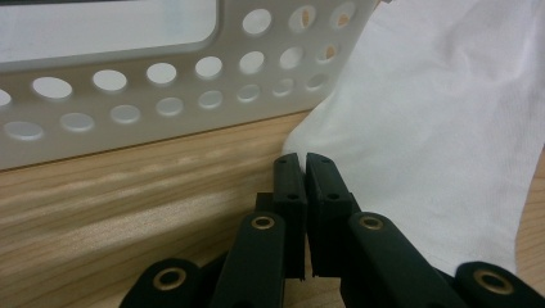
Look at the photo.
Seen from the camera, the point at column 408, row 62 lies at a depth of 6.6 inches.
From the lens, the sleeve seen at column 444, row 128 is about 5.5 inches away.
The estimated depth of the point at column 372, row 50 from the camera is 6.7 inches.
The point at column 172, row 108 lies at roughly 4.0 inches from the camera.
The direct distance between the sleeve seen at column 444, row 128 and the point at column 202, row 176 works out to 4.7 inches.
